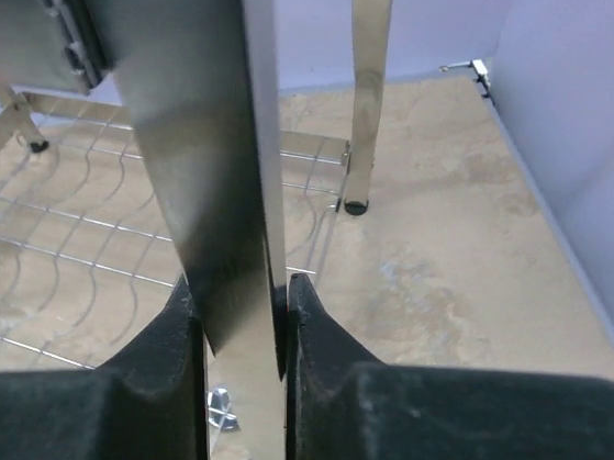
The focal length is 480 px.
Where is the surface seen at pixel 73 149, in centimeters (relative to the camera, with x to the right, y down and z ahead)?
(-27.4, -9.4, 53.0)

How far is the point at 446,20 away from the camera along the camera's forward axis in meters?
0.559

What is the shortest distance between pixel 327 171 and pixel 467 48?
247 mm

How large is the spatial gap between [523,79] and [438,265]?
0.853 ft

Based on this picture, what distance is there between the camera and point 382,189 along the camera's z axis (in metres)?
0.486

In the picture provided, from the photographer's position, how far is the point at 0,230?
1.521 feet

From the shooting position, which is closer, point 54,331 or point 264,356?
point 264,356

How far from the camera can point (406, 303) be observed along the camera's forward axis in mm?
414

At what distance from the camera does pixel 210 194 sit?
0.076m

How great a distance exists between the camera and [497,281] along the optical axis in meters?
0.425

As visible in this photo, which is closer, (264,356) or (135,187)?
(264,356)

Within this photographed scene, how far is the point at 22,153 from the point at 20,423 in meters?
0.601

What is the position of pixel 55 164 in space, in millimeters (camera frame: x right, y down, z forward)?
(-288, -76, 517)

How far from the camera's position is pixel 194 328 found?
0.306ft

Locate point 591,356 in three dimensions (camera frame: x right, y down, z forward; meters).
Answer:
(0.215, 0.096, 0.386)

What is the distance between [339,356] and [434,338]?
1.085 ft

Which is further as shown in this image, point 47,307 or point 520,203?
point 520,203

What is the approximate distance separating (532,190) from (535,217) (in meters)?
0.034

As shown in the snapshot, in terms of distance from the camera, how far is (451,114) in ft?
1.796

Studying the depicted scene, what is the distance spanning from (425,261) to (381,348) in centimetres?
9.3

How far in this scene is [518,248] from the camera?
44.5 centimetres

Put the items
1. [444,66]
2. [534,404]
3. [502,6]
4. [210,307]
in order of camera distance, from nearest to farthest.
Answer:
[534,404] < [210,307] < [502,6] < [444,66]

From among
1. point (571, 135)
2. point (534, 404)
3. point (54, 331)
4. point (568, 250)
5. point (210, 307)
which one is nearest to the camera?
point (534, 404)
